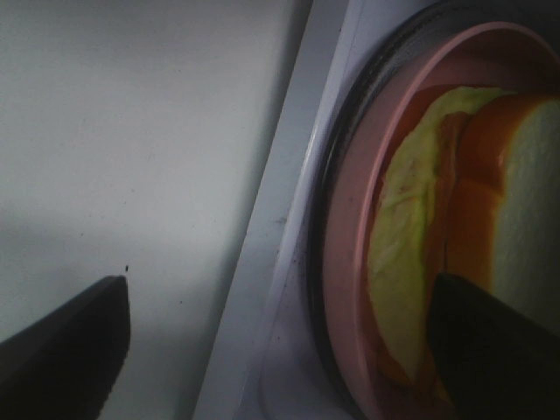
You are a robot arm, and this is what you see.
> L/R offset to the pink plate at [502, 54] from the tips? Answer in a sentence.
In the left-right direction, the pink plate at [502, 54] is displaced from the claw by 11 cm to the right.
> How far away along the pointing direction is the pink plate at [502, 54] from the gripper fingertips? Answer in a sentence.
Only counting the approach direction, the pink plate at [502, 54] is forward of the fingertip plane by 13 cm.
